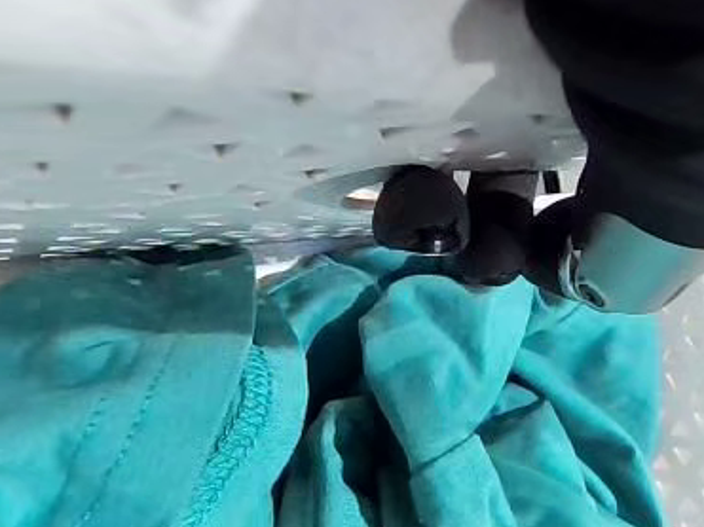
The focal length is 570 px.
The range from the camera to the spot at (x=179, y=503) is 11.6 cm.
From the lens, the spot at (x=526, y=467) is about 15.4 cm away.
The spot at (x=431, y=366) sits 14.6 cm from the camera.
Of the spot at (x=583, y=290) and the spot at (x=462, y=76), the more remote from the camera is the spot at (x=583, y=290).
The spot at (x=219, y=101) sits 7.1 cm from the camera.
In camera coordinates, the spot at (x=287, y=124) has a depth of 7.9 cm.
